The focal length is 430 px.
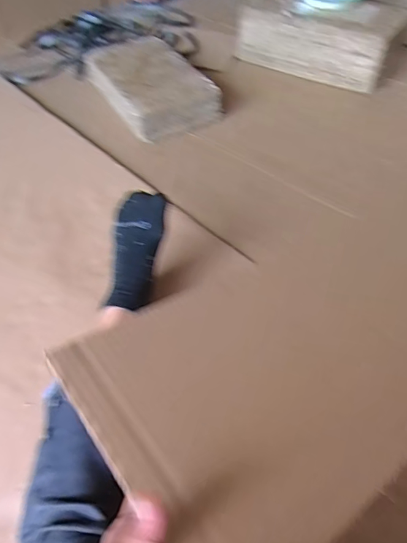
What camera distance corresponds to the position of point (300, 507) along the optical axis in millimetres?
325

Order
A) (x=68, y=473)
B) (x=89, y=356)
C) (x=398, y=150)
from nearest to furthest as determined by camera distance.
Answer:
(x=89, y=356) < (x=68, y=473) < (x=398, y=150)

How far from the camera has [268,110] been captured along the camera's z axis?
1.064 meters

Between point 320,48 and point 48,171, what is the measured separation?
2.443 ft

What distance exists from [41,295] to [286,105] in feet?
2.459

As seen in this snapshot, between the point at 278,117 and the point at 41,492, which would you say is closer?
the point at 41,492

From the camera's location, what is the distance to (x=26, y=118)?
1061 millimetres

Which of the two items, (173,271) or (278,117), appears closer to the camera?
(173,271)

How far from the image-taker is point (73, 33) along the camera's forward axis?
1.322m

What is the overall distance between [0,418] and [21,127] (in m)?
0.731

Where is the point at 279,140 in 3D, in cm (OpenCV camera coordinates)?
(18.2, -31.4, 102.1)

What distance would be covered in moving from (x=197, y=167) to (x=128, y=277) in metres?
0.432

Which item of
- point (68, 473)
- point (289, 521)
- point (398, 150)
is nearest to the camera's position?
point (289, 521)

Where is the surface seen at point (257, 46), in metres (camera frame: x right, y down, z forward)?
(0.147, -0.608, 1.156)

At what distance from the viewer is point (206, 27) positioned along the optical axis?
137.7 centimetres

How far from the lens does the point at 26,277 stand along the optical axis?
0.738 m

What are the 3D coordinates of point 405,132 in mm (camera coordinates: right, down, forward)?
(472, -326, 998)

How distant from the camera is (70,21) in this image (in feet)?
4.447

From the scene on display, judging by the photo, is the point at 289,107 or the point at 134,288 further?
the point at 289,107

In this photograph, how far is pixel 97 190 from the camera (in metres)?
0.884

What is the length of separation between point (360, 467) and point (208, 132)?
827 millimetres

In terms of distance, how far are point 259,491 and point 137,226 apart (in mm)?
405

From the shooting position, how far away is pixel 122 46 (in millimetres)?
1115
